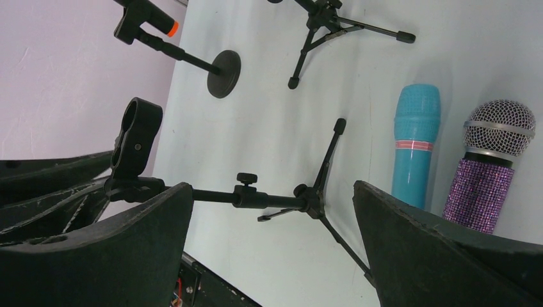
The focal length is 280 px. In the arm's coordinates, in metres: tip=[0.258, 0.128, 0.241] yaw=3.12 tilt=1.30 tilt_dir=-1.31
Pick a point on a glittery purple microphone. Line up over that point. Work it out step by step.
Glittery purple microphone: at (500, 124)
Where the gripper would land: (417, 212)
Offset right in the image ≈ 0.092 m
Offset up in the image ≈ 0.064 m
Image right, in the arm's axes = (cos(yaw), sin(yaw)) = (cos(3.12), sin(3.12)) = (-1.000, 0.022)
Image up, in the arm's axes = (-sin(yaw), cos(yaw)) = (-0.022, -1.000)
Move = offset right × image right + offset up × image up = 0.092 × (-1.000, 0.022) + 0.064 × (-0.022, -1.000) = (-0.093, -0.062) m
New position = tip + move = (0.258, 0.128) + (-0.093, -0.062) = (0.165, 0.066) m
Distance to move = √((-0.093)² + (-0.062)²) = 0.112 m
Lined up to begin with (within 0.02 m)? 0.112 ≥ 0.02, so no
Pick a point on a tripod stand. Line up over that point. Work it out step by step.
Tripod stand: at (334, 20)
Where the gripper would land: (417, 212)
Offset right in the image ≈ -0.048 m
Offset up in the image ≈ 0.251 m
Image right, in the arm's axes = (cos(yaw), sin(yaw)) = (cos(3.12), sin(3.12)) = (-1.000, 0.022)
Image up, in the arm's axes = (-sin(yaw), cos(yaw)) = (-0.022, -1.000)
Move = offset right × image right + offset up × image up = -0.048 × (-1.000, 0.022) + 0.251 × (-0.022, -1.000) = (0.042, -0.252) m
New position = tip + move = (0.258, 0.128) + (0.042, -0.252) = (0.300, -0.124) m
Distance to move = √(0.042² + (-0.252)²) = 0.255 m
Lined up to begin with (within 0.02 m)? 0.255 ≥ 0.02, so no
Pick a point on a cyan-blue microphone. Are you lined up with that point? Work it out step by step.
Cyan-blue microphone: at (417, 121)
Where the gripper would land: (417, 212)
Offset right in the image ≈ 0.027 m
Offset up in the image ≈ 0.089 m
Image right, in the arm's axes = (cos(yaw), sin(yaw)) = (cos(3.12), sin(3.12)) = (-1.000, 0.022)
Image up, in the arm's axes = (-sin(yaw), cos(yaw)) = (-0.022, -1.000)
Move = offset right × image right + offset up × image up = 0.027 × (-1.000, 0.022) + 0.089 × (-0.022, -1.000) = (-0.029, -0.088) m
New position = tip + move = (0.258, 0.128) + (-0.029, -0.088) = (0.229, 0.040) m
Distance to move = √((-0.029)² + (-0.088)²) = 0.093 m
Lined up (within 0.02 m)? 0.093 ≥ 0.02, so no
